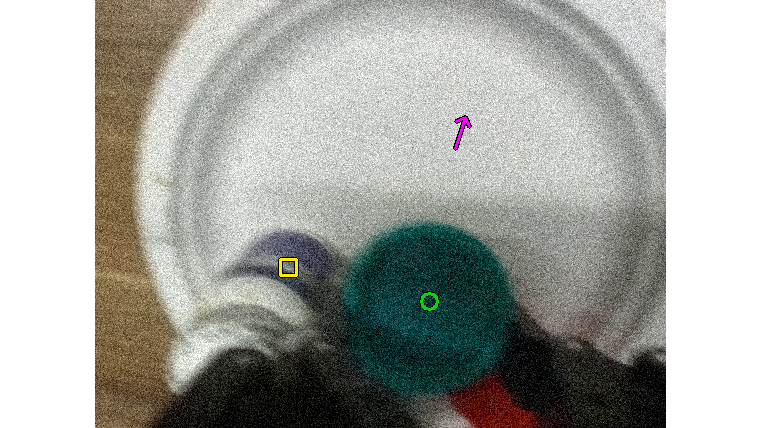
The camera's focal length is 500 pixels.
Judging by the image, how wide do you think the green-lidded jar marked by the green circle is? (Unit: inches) About 1.9 inches
